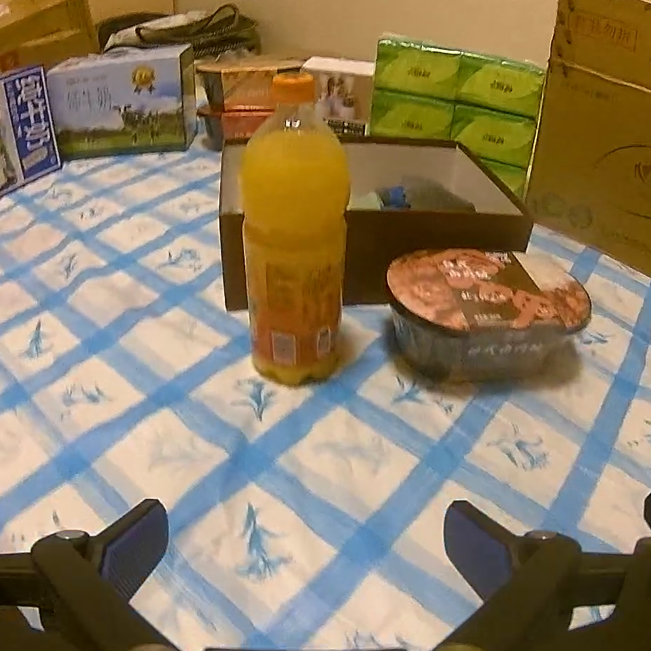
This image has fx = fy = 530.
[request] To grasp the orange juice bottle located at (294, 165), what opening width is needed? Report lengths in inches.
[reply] 3.2in
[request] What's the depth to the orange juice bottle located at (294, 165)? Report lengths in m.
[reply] 0.359m
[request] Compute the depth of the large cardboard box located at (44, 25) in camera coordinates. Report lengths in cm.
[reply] 113.0cm
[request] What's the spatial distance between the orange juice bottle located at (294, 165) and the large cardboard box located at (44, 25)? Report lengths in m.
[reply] 1.392m
